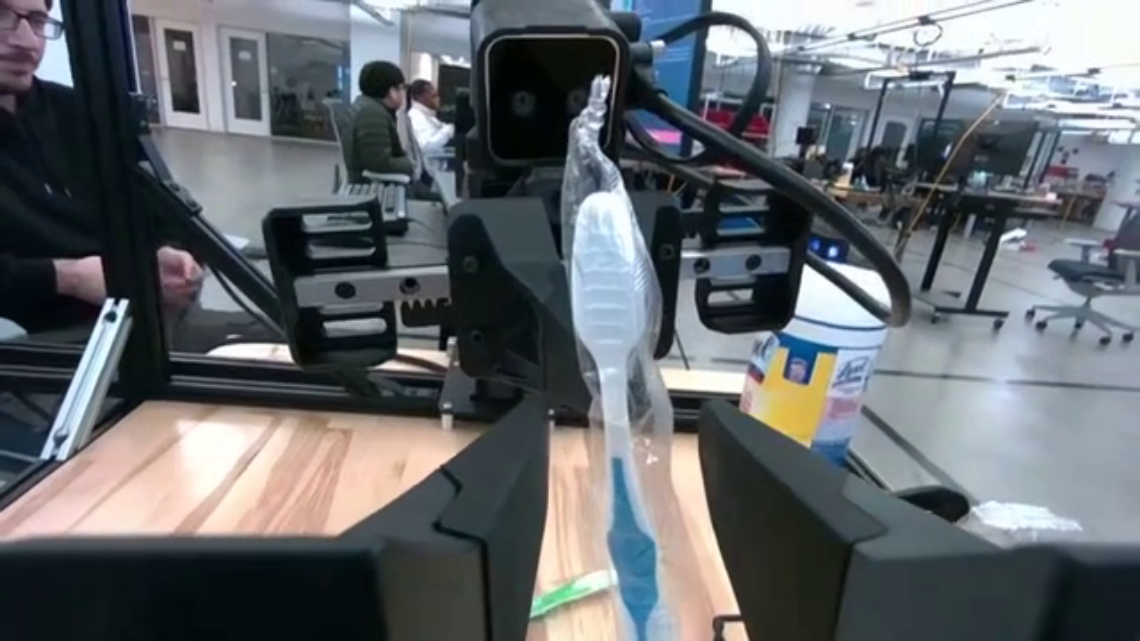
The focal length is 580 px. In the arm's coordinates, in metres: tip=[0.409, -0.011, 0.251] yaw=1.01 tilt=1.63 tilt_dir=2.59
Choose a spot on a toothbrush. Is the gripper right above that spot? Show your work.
Toothbrush: pixel (611, 339)
Spot straight below the gripper: (626, 422)
Error right in the picture ≈ -0.004 m
Error up in the picture ≈ 0.005 m
Picture right, in the arm's axes = (cos(yaw), sin(yaw)) = (cos(1.01), sin(1.01)) = (0.532, 0.847)
Picture up, in the arm's axes = (-sin(yaw), cos(yaw)) = (-0.847, 0.532)
Move = error right × picture right + error up × picture up = -0.004 × (0.532, 0.847) + 0.005 × (-0.847, 0.532) = (-0.006, -0.001) m
New position = tip + move = (0.409, -0.011) + (-0.006, -0.001) = (0.403, -0.012) m
Length of the move = √((-0.006)² + (-0.001)²) = 0.006 m
Lined up (within 0.02 m)? 0.006 < 0.02, so yes
